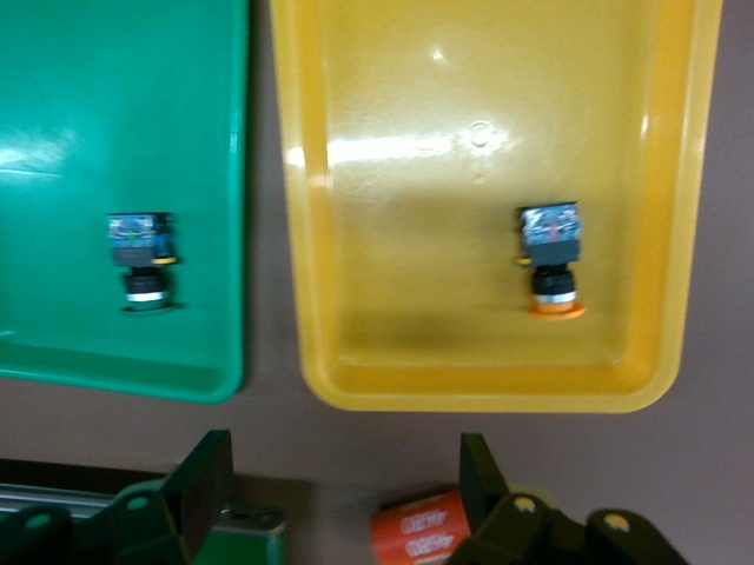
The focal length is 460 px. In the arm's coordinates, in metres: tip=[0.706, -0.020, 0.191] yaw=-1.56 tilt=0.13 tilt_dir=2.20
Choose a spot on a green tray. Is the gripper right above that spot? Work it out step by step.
Green tray: pixel (124, 93)
Where the gripper would land: (390, 314)
Offset right in the picture: about -0.196 m
Offset up in the picture: about 0.167 m
Picture right, in the arm's axes = (cos(yaw), sin(yaw)) = (cos(-1.56), sin(-1.56)) = (0.011, -1.000)
Picture up, in the arm's axes = (-sin(yaw), cos(yaw)) = (1.000, 0.011)
Move = offset right * picture right + offset up * picture up = -0.196 * (0.011, -1.000) + 0.167 * (1.000, 0.011) = (0.165, 0.198) m
Goal = tip + move = (0.706, -0.020) + (0.165, 0.198) = (0.871, 0.178) m
Length of the move = sqrt(0.165^2 + 0.198^2) = 0.258 m
Lined up (within 0.02 m)? 0.258 >= 0.02, so no
